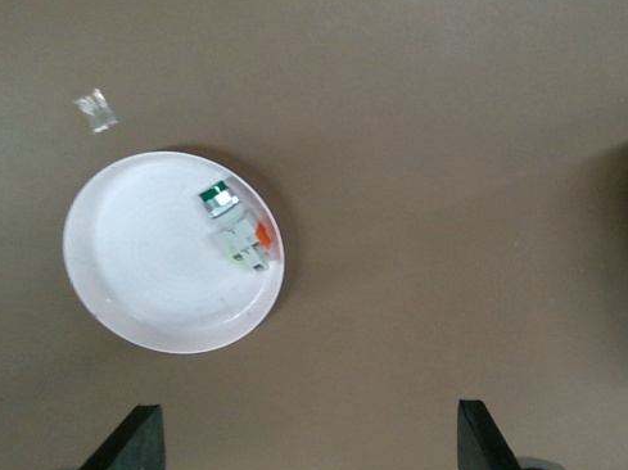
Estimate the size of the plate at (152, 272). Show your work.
Actual size ~ 18.6 cm
Edge pixels: (63, 252), (283, 252)
Apparent size = 283 - 63 = 220 px
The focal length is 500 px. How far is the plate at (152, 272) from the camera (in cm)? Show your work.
Distance from the camera = focal length * actual size / apparent size = 500 * 18.6 / 220 = 42.3 cm
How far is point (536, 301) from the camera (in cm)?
47.5
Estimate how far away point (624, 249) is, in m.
0.464
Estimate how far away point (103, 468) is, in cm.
11.4
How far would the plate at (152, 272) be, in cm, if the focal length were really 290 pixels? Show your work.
Distance from the camera = focal length * actual size / apparent size = 290 * 18.6 / 220 = 24.5 cm
